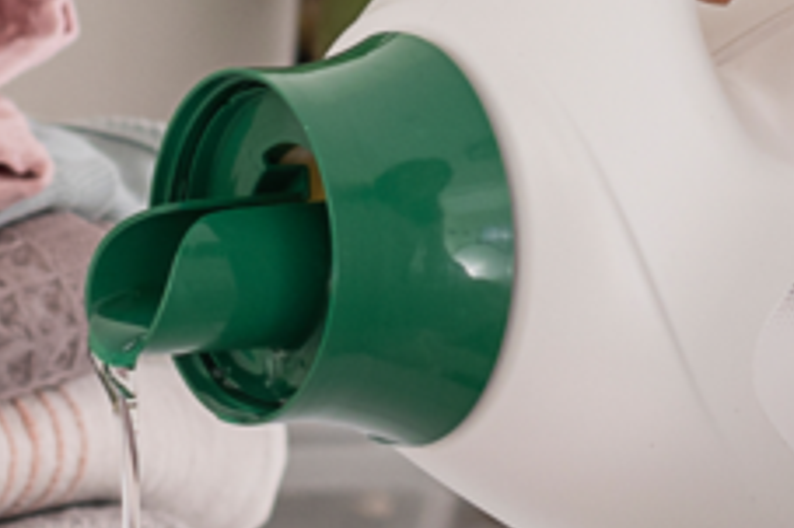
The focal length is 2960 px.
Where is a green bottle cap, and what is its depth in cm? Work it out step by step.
Pixel: (320, 246)
Opposite edges: (92, 337), (505, 173)
Span in the image = √((505 − 92)² + (337 − 173)²) = 444 px
Actual span ≈ 7.5 cm
Distance from the camera = focal length × actual span ÷ span in the image = 2960 × 7.5 ÷ 444 = 50.0 cm
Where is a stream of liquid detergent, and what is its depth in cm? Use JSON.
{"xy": [131, 491], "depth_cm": 55.3}
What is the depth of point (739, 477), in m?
0.514
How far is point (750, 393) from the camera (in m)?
0.508
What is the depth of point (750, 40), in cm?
55.2
